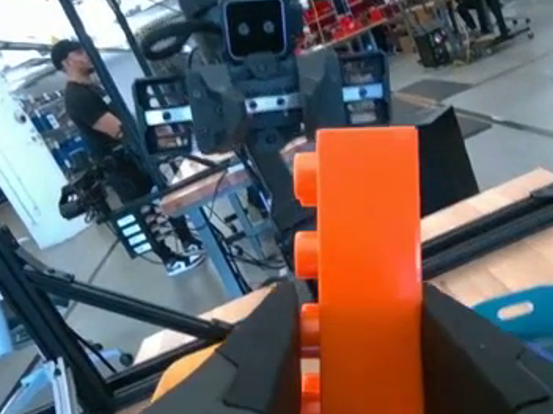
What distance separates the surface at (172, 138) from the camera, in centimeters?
37.3
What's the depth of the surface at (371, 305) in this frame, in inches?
3.8
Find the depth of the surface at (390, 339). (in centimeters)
9.5
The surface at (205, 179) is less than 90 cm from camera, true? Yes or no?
no
